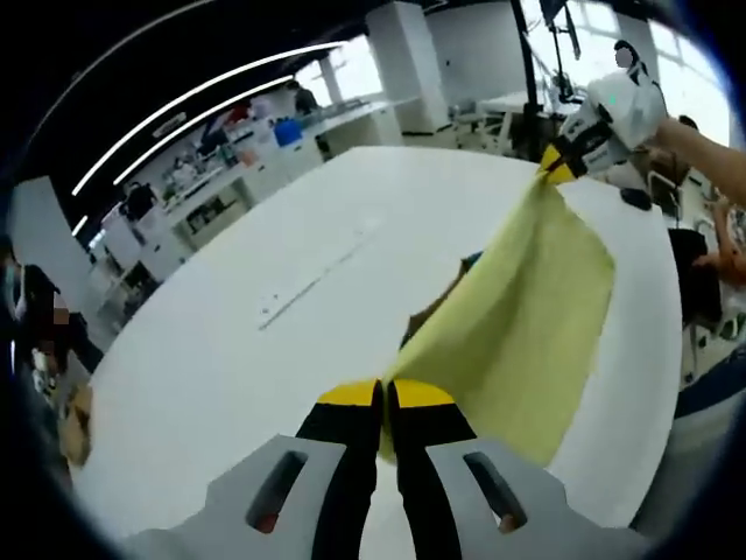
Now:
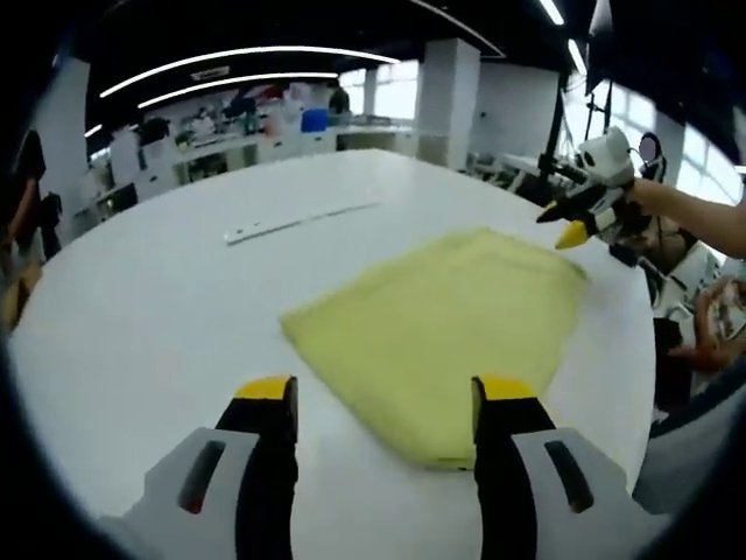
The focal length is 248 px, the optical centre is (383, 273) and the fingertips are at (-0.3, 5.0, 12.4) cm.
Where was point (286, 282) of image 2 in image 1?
[330, 361]
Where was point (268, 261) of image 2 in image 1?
[305, 340]
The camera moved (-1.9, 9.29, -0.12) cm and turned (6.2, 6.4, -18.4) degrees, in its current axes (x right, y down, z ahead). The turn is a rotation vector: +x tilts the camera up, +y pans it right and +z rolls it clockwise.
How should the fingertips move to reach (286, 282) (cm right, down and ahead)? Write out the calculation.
Match in image 1: (330, 361)
Lens distortion: small
Corrected for the turn = (330, 361) rotated by (-6.2, -6.4, 18.4) degrees = (266, 368)
Parallax in y = 368 − 282 = 86 px
Pixels from centre = 368 − 273 = 95 px
Depth = (focal length × move down − pixels from centre × move ahead) ÷ parallax = (248 × 9.29 − 95 × (-0.12)) ÷ 86 = (2303.92 − (-11.4)) ÷ 86 = 2315.32 ÷ 86 = 26.9 cm
Right of the camera ≈ -11.2 cm
Down from the camera ≈ 1.1 cm
Offset = (right, down, depth) − fingertips = (-11.2, 1.1, 26.9) − (-0.3, 5.0, 12.4) = (-10.9, -3.9, 14.5) cm
Would the fingertips close on that exact spot? no
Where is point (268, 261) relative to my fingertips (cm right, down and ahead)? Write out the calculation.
Match in image 1: (305, 340)
Lens distortion: small
Corrected for the turn = (305, 340) rotated by (-6.2, -6.4, 18.4) degrees = (247, 338)
Parallax in y = 338 − 261 = 77 px
Pixels from centre = 338 − 273 = 65 px
Depth = (focal length × move down − pixels from centre × move ahead) ÷ parallax = (248 × 9.29 − 65 × (-0.12)) ÷ 77 = (2303.92 − (-7.8)) ÷ 77 = 2311.72 ÷ 77 = 30.0 cm
Right of the camera ≈ -15.1 cm
Down from the camera ≈ -1.5 cm
Offset = (right, down, depth) − fingertips = (-15.1, -1.5, 30.0) − (-0.3, 5.0, 12.4) = (-14.8, -6.5, 17.6) cm
Would the fingertips close on that exact spot? no
